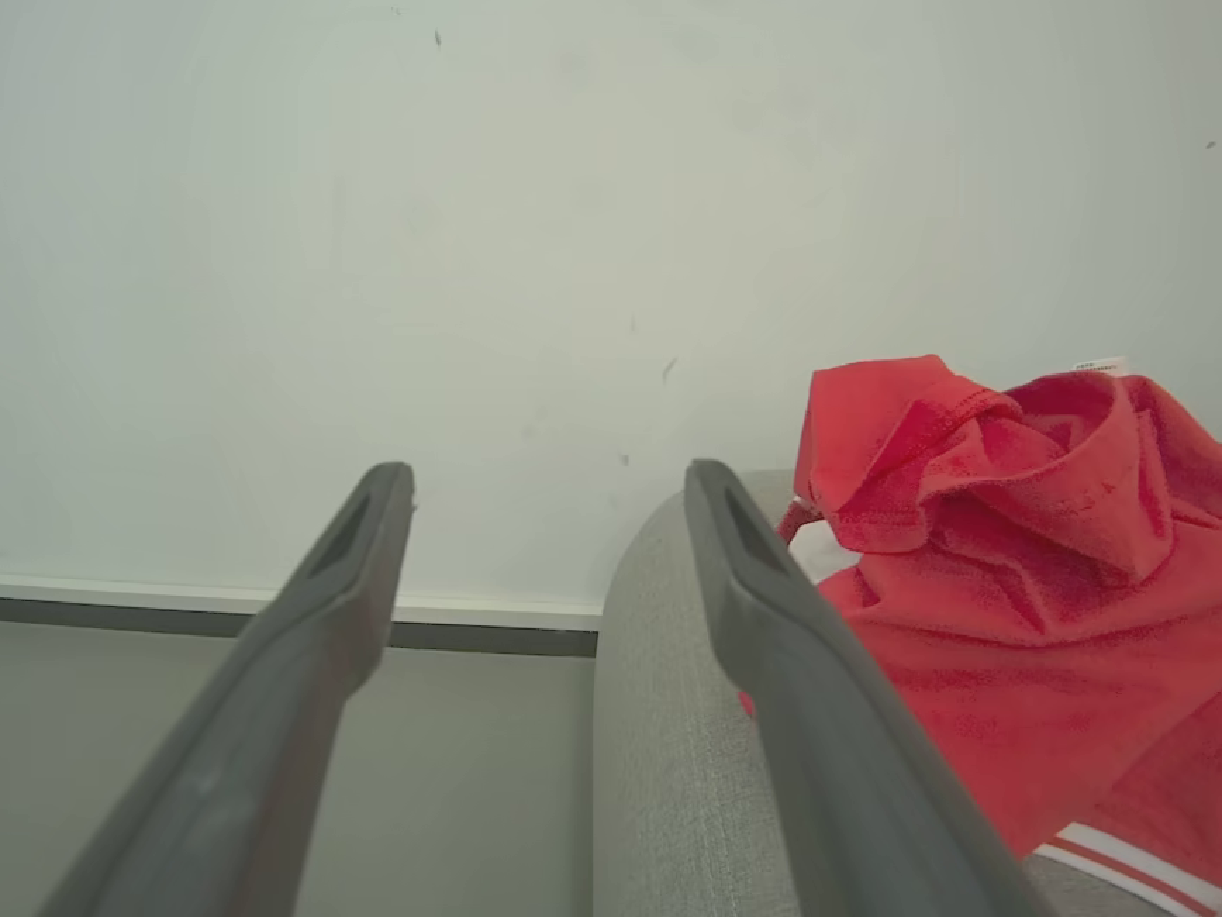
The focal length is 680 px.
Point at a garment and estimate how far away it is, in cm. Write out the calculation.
Pixel: (1069, 597)
Opposite edges: (1066, 862), (1111, 378)
Apparent span = sqrt((1111 - 1066)**2 + (862 - 378)**2) = 486 px
True span ~ 16.6 cm
Depth = focal length * true span / apparent span = 680 * 16.6 / 486 = 23.2 cm
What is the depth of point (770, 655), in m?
0.08
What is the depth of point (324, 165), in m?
0.51
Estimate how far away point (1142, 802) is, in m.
0.22
